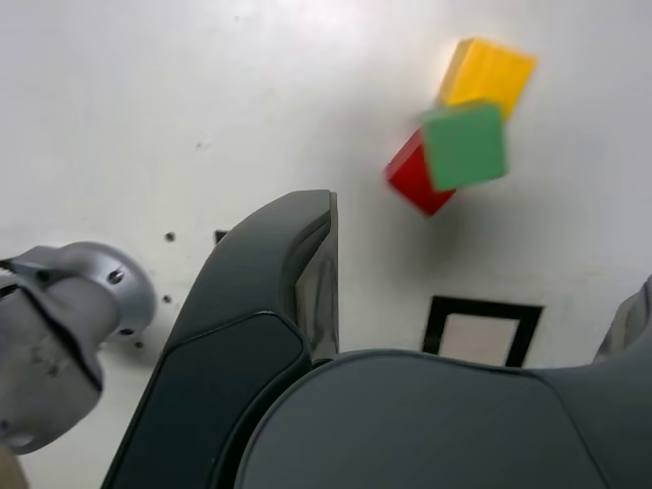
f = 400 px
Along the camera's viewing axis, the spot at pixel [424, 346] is 37 cm out.
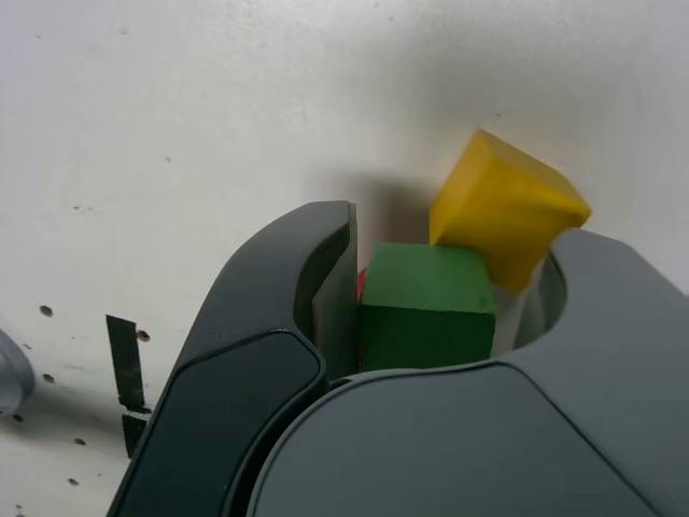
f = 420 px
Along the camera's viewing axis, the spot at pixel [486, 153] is 14 cm out.
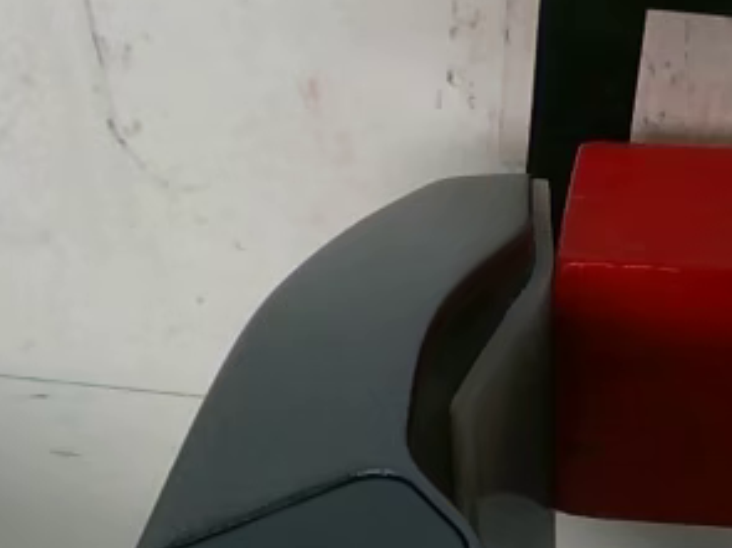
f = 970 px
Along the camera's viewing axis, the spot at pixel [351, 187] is 19 cm out.
